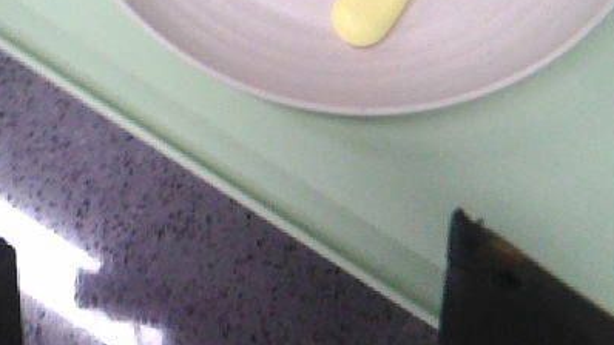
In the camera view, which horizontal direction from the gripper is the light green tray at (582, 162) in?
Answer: right
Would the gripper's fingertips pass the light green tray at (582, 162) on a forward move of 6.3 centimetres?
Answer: No.
